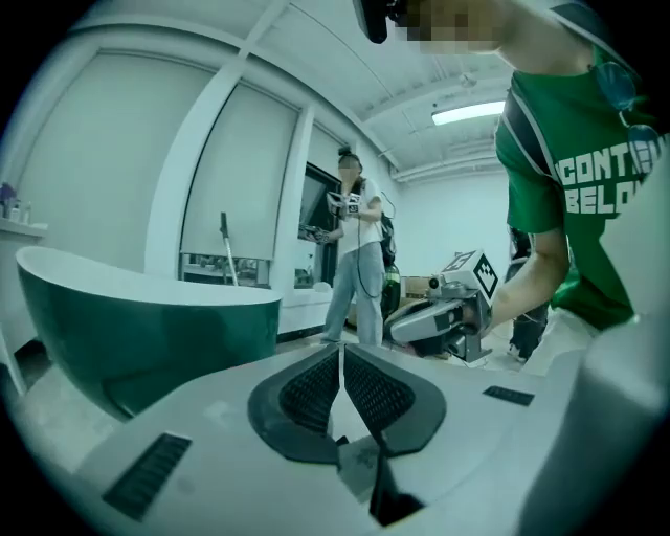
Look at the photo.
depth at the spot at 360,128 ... 1.79m
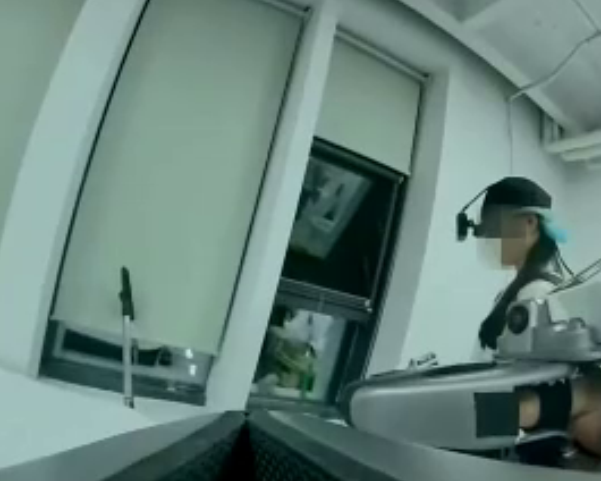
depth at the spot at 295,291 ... 1.75m
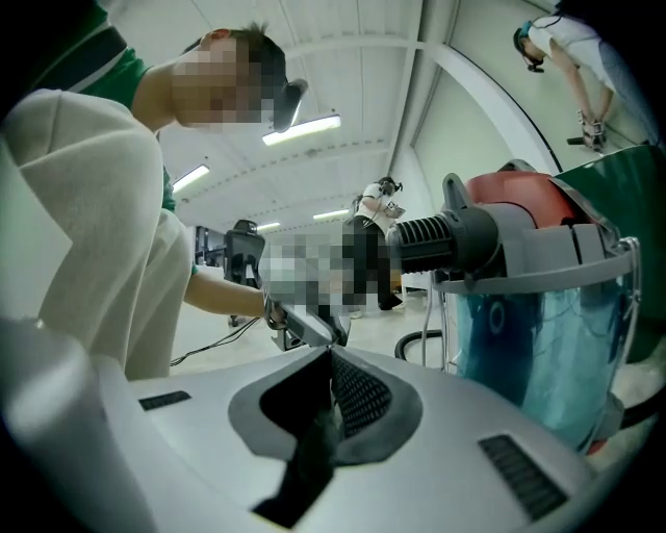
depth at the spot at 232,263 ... 1.52m
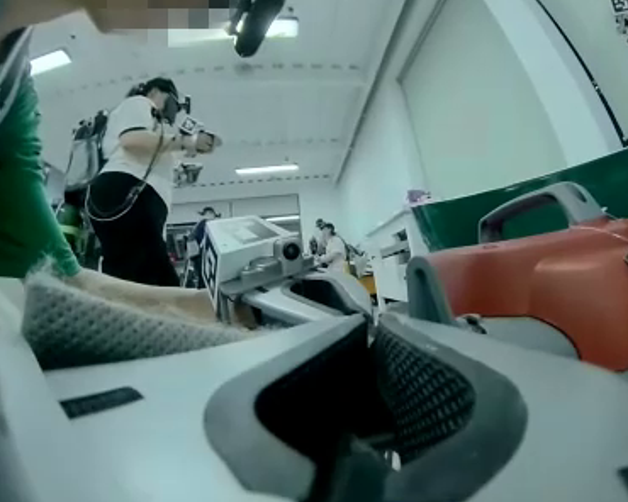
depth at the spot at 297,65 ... 2.60m
